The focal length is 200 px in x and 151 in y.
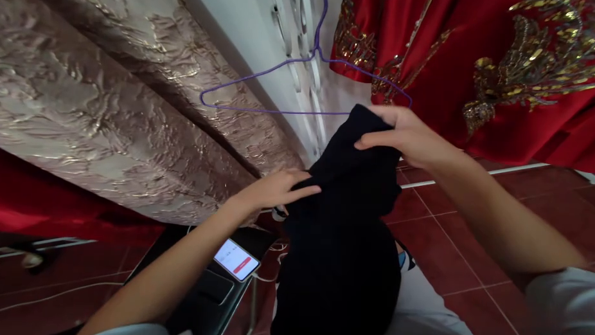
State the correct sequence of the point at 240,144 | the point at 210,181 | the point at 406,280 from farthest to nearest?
1. the point at 240,144
2. the point at 210,181
3. the point at 406,280

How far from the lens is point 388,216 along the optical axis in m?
0.981

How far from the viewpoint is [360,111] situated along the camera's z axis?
0.666ft

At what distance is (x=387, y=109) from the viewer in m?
0.218

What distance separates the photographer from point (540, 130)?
24.9cm

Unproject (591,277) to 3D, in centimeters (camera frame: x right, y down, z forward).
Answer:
(29.5, 14.7, 17.1)

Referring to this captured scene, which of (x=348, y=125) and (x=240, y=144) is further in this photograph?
(x=240, y=144)

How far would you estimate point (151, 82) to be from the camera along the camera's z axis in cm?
41.3

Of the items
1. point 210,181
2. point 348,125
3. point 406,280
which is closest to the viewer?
point 348,125

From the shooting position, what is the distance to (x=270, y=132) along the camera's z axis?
60.4 centimetres

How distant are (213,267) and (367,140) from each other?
0.664 metres

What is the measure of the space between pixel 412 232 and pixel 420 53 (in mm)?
1070

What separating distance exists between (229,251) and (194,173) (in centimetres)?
36.0

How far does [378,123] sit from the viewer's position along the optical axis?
0.215 m

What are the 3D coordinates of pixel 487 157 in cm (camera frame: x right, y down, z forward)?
(33.6, -2.3, 31.9)

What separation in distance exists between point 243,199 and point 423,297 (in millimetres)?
409

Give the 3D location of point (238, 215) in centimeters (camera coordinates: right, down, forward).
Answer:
(-8.9, 9.7, 33.2)

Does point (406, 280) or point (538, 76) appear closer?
point (538, 76)

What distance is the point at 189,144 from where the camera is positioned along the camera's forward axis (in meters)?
0.450

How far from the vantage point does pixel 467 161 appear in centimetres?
19.3

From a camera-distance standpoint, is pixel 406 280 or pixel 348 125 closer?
pixel 348 125

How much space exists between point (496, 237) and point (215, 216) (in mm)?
377

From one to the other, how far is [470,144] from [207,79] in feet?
1.713
